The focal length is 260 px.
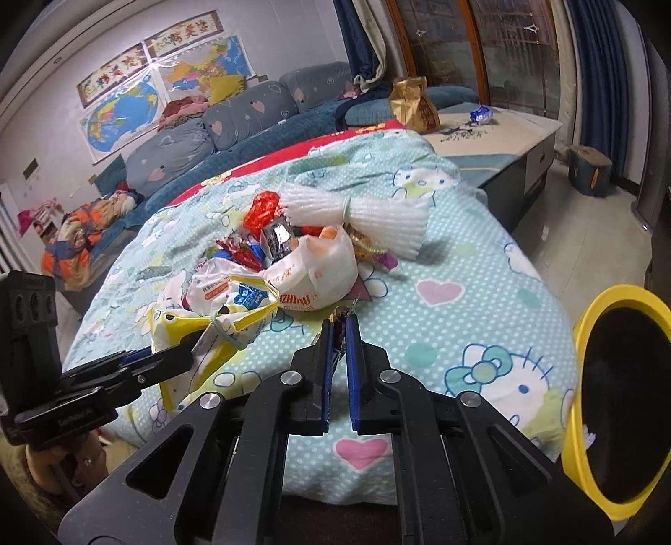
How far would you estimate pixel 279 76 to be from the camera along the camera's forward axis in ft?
7.908

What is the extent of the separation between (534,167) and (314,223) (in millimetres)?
1110

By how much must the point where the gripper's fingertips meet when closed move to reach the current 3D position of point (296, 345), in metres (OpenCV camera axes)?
(-0.032, 0.025, 0.065)

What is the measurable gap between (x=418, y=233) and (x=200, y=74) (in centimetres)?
310.4

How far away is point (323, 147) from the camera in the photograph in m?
0.567

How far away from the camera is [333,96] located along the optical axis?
96.50 inches

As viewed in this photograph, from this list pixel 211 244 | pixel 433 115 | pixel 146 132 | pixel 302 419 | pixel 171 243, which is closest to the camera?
pixel 302 419

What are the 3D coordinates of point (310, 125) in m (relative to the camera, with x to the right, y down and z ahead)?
(-0.211, -1.199, 1.945)

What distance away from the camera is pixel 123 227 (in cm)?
150.9

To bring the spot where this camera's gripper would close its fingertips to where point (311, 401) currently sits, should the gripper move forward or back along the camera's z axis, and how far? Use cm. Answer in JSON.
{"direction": "back", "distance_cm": 5.8}

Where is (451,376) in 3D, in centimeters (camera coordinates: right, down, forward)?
(7.3, 6.9, 14.0)

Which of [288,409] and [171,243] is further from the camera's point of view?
[171,243]

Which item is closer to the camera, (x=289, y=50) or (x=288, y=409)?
(x=288, y=409)

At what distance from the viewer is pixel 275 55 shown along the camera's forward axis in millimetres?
2239

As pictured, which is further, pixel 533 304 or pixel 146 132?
pixel 146 132

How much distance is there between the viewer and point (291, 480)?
0.127m

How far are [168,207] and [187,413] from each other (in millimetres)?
789

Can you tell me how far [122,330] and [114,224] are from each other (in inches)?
78.11

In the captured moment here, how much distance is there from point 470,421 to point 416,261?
0.581ft

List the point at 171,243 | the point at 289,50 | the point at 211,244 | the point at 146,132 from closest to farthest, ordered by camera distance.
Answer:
1. the point at 211,244
2. the point at 171,243
3. the point at 146,132
4. the point at 289,50

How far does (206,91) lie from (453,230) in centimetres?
302.3

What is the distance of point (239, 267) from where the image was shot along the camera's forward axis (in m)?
0.224

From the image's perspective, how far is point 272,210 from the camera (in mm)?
300

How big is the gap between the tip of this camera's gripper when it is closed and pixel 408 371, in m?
0.060

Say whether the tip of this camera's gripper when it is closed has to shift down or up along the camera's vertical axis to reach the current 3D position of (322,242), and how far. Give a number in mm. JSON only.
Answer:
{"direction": "up", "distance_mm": 54}

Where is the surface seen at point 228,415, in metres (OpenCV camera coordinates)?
(-0.032, 0.045, 0.064)

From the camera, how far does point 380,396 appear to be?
73mm
